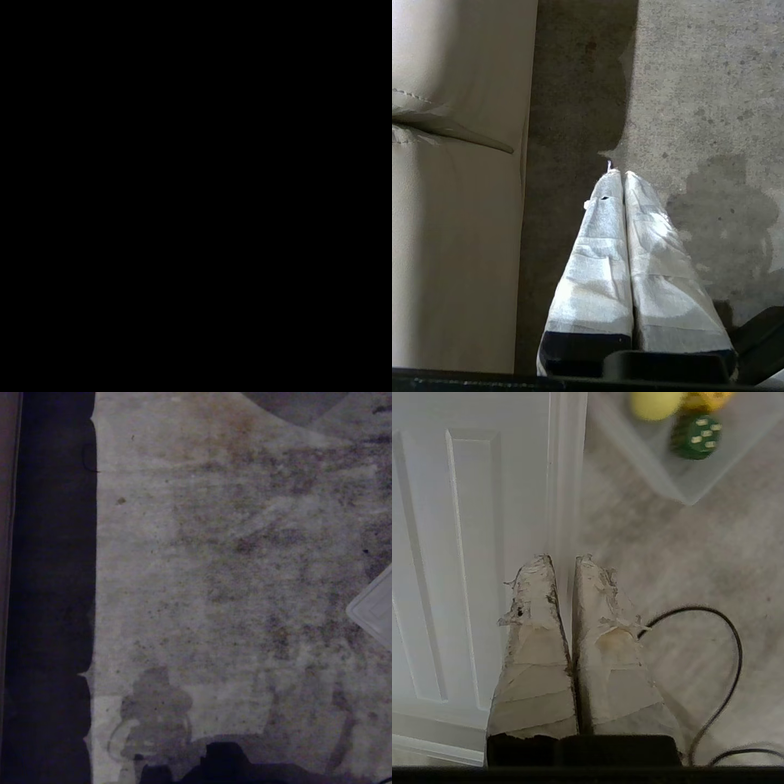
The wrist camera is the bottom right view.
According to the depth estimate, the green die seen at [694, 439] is fifty centimetres from the camera.
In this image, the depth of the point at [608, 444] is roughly fifty-one centimetres.
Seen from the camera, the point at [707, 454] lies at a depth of fifty-one centimetres.
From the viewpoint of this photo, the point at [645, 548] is fifty-six centimetres away.
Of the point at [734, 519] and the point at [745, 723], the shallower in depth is the point at [734, 519].
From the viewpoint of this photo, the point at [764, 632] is sixty-seven centimetres away.
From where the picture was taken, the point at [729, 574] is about sixty-two centimetres away.
